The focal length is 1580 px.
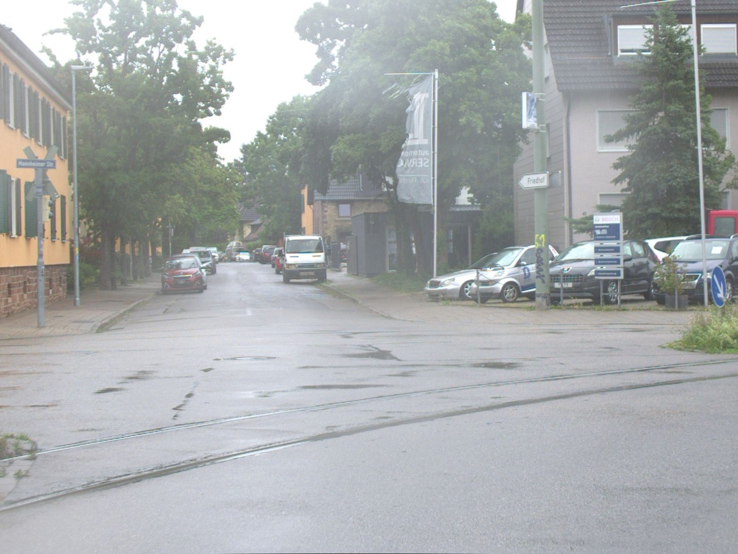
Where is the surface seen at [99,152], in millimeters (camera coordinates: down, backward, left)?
(-4523, -57800, 9877)

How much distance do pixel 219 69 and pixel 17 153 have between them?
22.6 meters

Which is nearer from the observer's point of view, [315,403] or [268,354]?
[315,403]

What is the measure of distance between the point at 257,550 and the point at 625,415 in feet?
22.0

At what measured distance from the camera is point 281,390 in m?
17.1

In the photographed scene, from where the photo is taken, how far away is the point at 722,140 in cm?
4958

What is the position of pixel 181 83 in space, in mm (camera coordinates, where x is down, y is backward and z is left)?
(-7285, -59936, 7140)

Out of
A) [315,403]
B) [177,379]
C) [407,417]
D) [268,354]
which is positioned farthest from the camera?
[268,354]

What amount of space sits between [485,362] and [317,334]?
296 inches

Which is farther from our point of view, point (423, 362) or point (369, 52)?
point (369, 52)

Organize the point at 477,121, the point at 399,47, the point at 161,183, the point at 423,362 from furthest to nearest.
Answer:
the point at 161,183
the point at 399,47
the point at 477,121
the point at 423,362

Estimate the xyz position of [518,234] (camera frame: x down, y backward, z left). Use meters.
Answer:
(-1.83, -68.10, -6.41)

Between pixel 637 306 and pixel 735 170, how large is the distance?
15456mm

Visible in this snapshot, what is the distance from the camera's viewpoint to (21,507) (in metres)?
9.64

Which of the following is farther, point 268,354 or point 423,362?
point 268,354

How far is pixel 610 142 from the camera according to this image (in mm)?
55267

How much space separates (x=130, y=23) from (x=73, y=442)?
50008mm

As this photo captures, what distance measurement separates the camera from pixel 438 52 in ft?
165

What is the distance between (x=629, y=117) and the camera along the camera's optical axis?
5539 cm

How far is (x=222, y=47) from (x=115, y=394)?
46.0 metres

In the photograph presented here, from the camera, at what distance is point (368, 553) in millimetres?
8035

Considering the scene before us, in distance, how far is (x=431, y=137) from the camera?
49.0 m

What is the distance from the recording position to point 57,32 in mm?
61682
